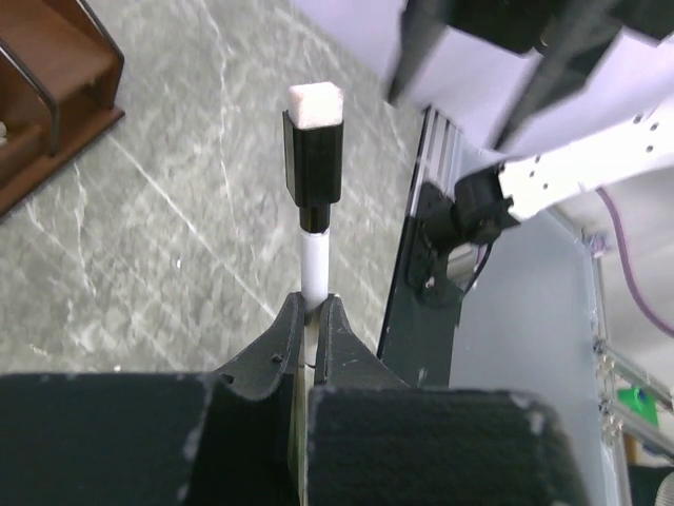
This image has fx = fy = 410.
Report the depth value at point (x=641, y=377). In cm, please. 84.3
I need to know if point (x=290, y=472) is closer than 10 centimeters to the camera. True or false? true
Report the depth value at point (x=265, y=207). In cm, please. 48.5
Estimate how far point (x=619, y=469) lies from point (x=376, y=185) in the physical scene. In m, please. 0.658
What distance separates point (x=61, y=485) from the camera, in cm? 2.9
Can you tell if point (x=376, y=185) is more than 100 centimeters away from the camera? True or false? false
